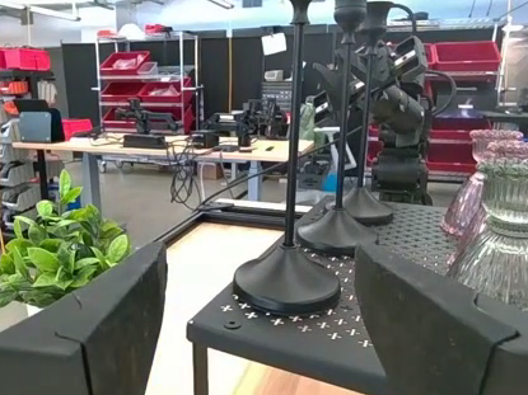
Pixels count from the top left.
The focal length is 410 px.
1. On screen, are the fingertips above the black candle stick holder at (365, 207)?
no
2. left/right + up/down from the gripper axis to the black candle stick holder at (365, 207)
right 127mm, then down 98mm
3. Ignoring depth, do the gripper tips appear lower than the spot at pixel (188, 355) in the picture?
no
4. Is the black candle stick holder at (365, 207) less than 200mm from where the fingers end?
no
